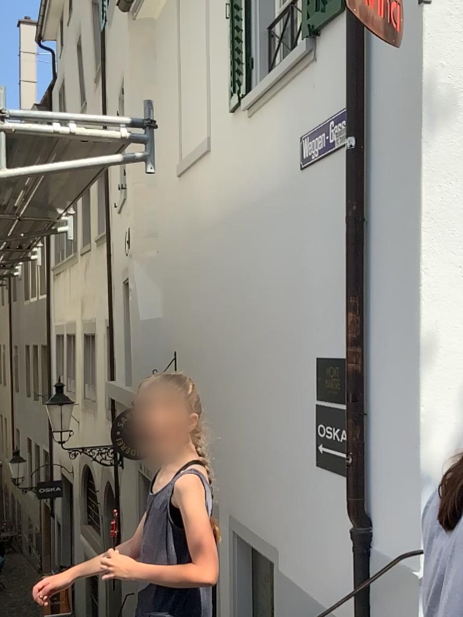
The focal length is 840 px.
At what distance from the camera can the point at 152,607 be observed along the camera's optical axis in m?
2.28

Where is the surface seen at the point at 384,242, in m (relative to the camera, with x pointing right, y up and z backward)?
(0.78, 0.34, -4.32)

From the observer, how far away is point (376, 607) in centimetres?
435

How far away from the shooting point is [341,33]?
4.98 meters

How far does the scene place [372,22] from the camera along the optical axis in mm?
4173

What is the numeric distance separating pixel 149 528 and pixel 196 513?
146 mm

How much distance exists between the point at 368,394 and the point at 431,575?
303 cm

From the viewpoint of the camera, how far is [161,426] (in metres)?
2.32

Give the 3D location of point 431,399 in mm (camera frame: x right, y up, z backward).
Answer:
(986, -445, -4083)

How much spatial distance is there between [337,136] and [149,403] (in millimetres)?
3038

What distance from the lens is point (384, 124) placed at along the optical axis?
4.32 metres

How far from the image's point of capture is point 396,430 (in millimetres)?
4230

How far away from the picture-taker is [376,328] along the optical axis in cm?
436

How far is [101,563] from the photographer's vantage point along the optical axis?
240 cm

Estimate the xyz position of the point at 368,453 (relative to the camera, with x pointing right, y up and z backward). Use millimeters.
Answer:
(736, -779, -4434)
